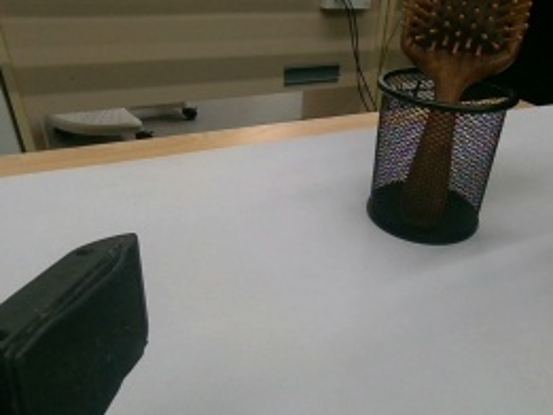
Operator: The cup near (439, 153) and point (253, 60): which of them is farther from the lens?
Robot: point (253, 60)
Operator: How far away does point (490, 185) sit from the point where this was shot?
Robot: 0.388 m
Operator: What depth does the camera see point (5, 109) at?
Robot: 1.274 m
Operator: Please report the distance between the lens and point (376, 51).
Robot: 1.610 m
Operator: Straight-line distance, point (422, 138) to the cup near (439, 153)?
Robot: 0.014 m
